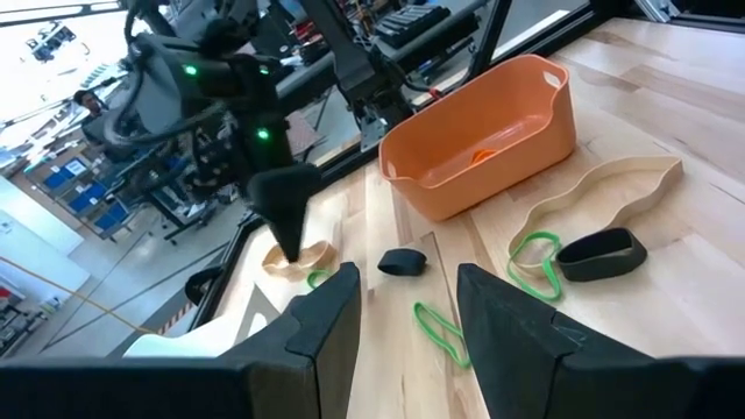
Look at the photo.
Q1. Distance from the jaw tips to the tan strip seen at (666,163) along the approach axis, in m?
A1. 0.201 m

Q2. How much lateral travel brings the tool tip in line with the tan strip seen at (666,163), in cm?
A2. 22.4 cm to the right

